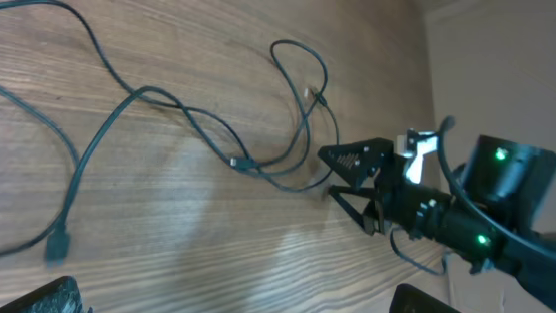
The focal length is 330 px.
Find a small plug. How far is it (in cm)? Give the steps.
Position in the image: (57, 244)
Opposite edges: (55, 265), (60, 223)
Apparent size = sqrt((60 - 55)**2 + (265 - 223)**2) = 42 px
Real size ~ 3.2 cm
Distance = focal length * real size / apparent size = 330 * 3.2 / 42 = 25.1 cm
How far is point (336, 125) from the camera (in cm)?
52.1
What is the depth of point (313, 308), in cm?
45.1
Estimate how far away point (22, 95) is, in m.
0.240
